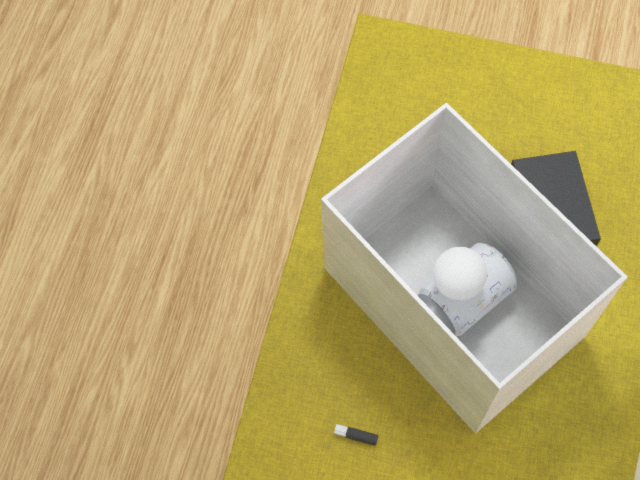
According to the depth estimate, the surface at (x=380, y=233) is 142 centimetres from the camera.
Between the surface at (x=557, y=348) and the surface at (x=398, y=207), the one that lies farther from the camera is the surface at (x=398, y=207).
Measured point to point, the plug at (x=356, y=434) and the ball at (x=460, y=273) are 25 centimetres apart.
